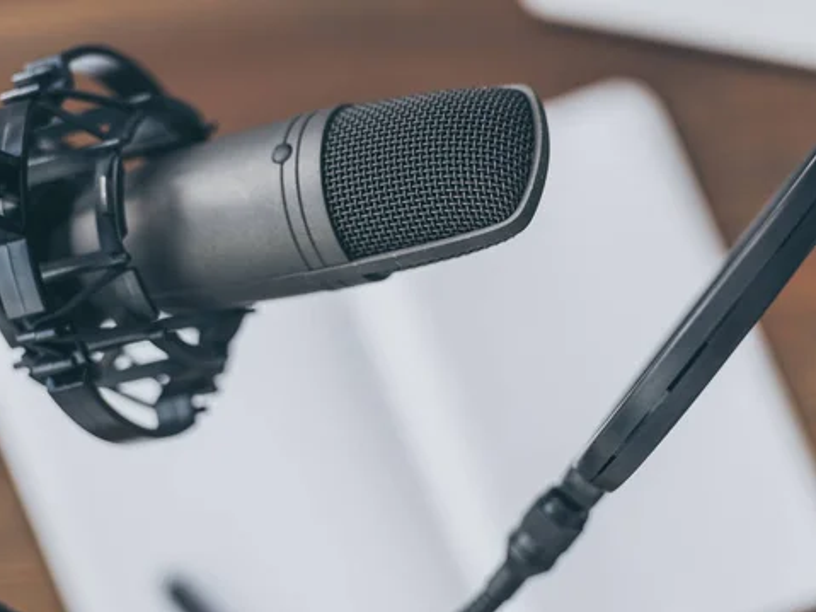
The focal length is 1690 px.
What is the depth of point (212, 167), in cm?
55.4
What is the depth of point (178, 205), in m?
0.558
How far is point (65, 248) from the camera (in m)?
0.562
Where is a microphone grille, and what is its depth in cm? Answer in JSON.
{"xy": [426, 167], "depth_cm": 50.9}
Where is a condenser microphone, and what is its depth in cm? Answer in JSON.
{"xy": [333, 196], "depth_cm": 52.6}
